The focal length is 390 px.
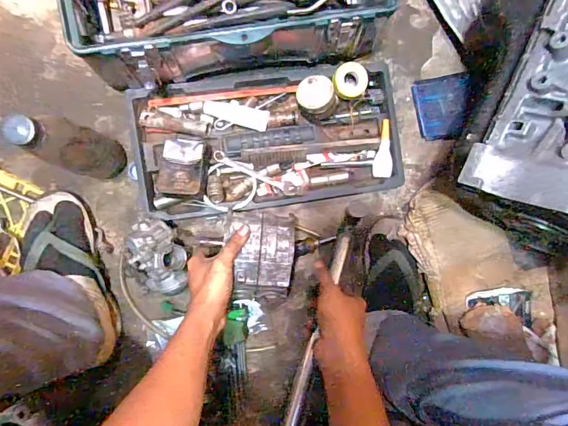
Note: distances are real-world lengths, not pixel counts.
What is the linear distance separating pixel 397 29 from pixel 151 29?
42.6 cm

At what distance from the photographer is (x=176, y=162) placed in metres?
0.611

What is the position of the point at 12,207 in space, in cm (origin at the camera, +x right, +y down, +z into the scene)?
(-42.4, -0.8, 63.5)

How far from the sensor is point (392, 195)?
2.228ft

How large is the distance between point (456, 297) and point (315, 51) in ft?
1.546

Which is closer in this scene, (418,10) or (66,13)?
(66,13)

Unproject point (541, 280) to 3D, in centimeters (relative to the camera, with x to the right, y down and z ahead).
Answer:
(45.0, 11.7, 64.7)

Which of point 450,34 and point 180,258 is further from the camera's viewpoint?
point 450,34

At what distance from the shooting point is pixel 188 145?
2.036 feet

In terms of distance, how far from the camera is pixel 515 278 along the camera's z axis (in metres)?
0.663

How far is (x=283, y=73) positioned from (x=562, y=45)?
15.22 inches

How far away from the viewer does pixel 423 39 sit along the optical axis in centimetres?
69.5

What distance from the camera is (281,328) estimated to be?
0.659m

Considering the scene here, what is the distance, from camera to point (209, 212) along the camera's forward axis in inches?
24.86

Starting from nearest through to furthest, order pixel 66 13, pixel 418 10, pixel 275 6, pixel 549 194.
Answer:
pixel 549 194 < pixel 66 13 < pixel 275 6 < pixel 418 10

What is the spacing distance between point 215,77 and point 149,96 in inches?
4.28

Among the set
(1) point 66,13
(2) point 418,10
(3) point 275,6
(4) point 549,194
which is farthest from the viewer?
(2) point 418,10

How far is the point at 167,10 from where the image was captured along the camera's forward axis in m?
0.571

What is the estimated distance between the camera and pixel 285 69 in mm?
639

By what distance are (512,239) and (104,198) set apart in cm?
70.1

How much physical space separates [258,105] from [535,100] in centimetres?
40.0

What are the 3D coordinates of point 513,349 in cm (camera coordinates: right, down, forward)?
(37.5, 22.4, 60.6)

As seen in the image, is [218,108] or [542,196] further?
[218,108]
